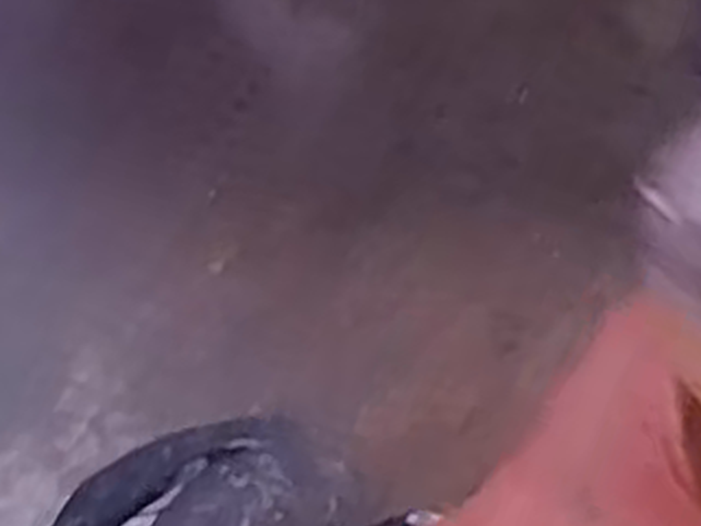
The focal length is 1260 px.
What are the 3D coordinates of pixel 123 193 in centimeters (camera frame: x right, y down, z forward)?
(-21.3, -6.5, 116.1)

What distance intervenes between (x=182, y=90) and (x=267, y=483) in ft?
2.357

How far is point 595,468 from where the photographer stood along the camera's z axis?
28.7cm

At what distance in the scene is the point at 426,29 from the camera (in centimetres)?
128.4

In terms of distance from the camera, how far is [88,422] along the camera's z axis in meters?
1.023

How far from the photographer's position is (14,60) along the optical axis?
1.228 m

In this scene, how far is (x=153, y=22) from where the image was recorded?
1.265m

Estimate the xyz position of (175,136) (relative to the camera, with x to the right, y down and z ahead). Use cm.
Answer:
(-16.8, -12.0, 119.7)

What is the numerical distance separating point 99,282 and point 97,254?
0.032 meters

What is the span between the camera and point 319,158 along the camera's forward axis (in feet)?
3.964

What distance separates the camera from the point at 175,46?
4.113ft

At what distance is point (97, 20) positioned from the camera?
1.253m

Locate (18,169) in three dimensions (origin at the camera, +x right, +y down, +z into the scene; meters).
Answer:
(-0.313, -0.088, 1.169)

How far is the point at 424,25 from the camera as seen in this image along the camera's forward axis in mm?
1285
